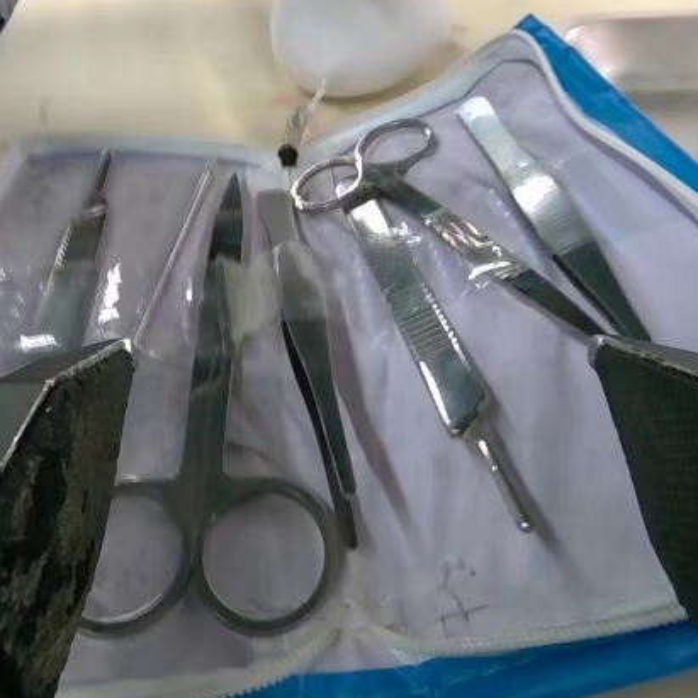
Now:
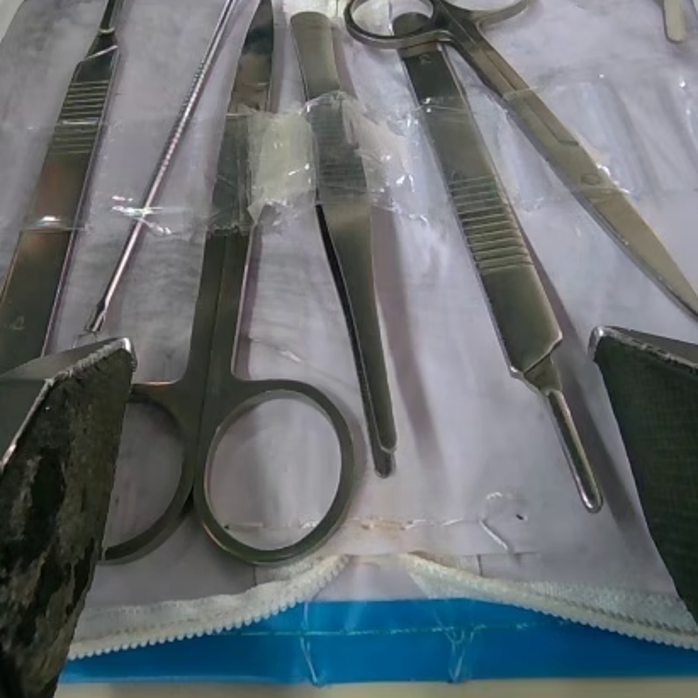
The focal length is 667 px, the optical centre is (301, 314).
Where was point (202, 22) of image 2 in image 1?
[181, 191]
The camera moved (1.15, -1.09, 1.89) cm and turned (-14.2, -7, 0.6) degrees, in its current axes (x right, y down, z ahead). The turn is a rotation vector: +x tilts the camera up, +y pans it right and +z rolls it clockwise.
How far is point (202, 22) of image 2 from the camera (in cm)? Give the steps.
Same point in image 1: (181, 191)
Lens distortion: small
With the camera's turn undone = (181, 191) rotated by (14.2, 7, -0.6) degrees = (256, 12)
Shift in x = 256 - 202 = 54 px
Pixels from centre = 256 - 301 = -45 px
Depth = (focal length * move right - pixels from centre * move ahead) / shift = (667 * 1.15 - (-45) * 1.89) / 54 = (767.05 - (-85.05)) / 54 = 852.1 / 54 = 15.8 cm
